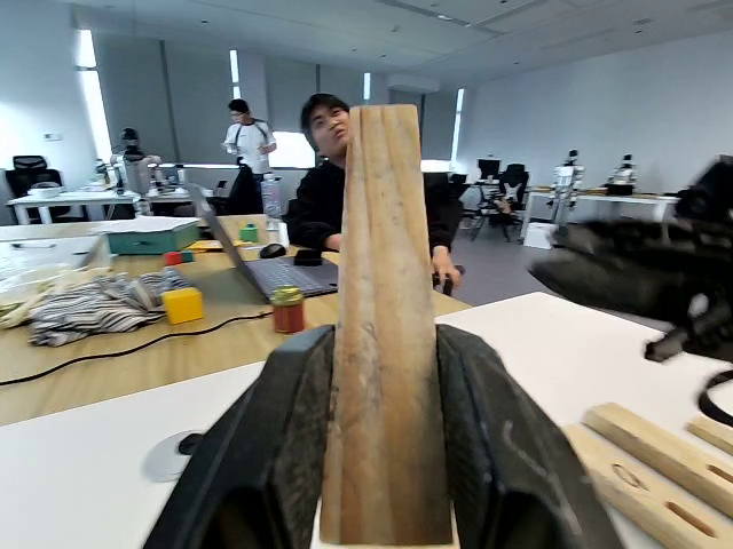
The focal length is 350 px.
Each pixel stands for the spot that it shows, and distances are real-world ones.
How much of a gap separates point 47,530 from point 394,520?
12.43 inches

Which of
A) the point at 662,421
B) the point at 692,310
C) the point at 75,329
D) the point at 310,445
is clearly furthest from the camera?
the point at 75,329

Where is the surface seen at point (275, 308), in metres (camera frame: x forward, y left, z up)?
(0.556, 0.162, -0.014)

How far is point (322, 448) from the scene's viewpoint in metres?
0.08

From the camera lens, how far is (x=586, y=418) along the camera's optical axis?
14.26 inches

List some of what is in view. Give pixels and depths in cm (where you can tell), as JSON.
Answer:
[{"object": "pale ceiling", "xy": [286, 24]}, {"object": "teal box", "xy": [154, 236]}, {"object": "laptop", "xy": [275, 272], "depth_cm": 83.8}, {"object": "wooden desk", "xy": [138, 366], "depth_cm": 46.9}, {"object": "small jar", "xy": [286, 310], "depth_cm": 55.3}, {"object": "striped cloth", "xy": [79, 310], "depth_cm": 56.6}]

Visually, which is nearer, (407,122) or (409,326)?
(409,326)

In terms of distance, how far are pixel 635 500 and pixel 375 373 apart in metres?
0.30

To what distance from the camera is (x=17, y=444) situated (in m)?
0.32

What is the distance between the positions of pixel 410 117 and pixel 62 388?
0.52 meters

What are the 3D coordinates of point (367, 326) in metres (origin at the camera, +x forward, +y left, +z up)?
(0.091, 0.002, -0.007)

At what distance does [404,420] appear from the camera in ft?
0.27

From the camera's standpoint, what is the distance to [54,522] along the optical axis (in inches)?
9.78

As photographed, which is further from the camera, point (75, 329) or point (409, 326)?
point (75, 329)

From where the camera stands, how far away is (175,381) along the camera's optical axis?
44.1 cm

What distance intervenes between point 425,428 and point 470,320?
52.4 cm

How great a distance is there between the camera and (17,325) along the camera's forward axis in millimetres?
566

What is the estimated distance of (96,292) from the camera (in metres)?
0.61
